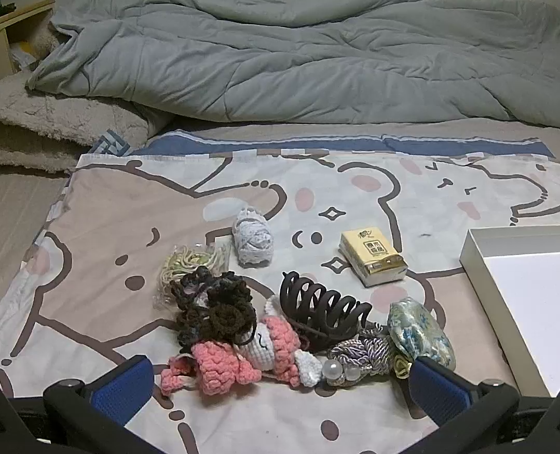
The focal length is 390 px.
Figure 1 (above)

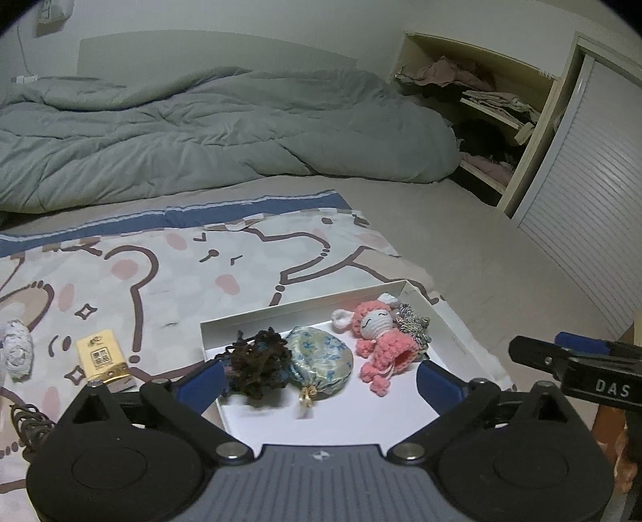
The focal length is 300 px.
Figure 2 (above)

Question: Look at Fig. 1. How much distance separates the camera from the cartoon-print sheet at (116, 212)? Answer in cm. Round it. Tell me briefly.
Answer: Depth: 55 cm.

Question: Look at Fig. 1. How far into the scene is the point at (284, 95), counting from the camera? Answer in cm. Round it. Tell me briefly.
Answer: The depth is 78 cm.

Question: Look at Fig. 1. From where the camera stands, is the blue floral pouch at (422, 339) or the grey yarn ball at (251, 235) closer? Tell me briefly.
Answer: The blue floral pouch is closer.

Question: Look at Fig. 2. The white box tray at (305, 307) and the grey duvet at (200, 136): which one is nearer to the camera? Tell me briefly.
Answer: The white box tray is closest.

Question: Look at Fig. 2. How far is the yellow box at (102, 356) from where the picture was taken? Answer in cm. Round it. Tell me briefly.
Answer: The camera is 26 cm from the yellow box at (102, 356).

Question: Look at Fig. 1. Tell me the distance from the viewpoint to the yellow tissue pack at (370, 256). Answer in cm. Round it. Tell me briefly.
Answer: That's 44 cm.

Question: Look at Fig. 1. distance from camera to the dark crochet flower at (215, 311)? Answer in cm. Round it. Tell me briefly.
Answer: 33 cm, roughly.

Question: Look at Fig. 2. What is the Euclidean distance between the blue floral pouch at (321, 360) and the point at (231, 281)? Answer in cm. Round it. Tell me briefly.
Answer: Looks like 19 cm.

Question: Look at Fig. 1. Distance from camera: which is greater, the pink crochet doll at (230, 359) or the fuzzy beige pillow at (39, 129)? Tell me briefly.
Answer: The fuzzy beige pillow is deeper.

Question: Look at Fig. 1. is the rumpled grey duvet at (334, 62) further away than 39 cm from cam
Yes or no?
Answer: Yes.

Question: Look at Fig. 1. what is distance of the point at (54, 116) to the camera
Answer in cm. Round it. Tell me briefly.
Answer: About 63 cm.

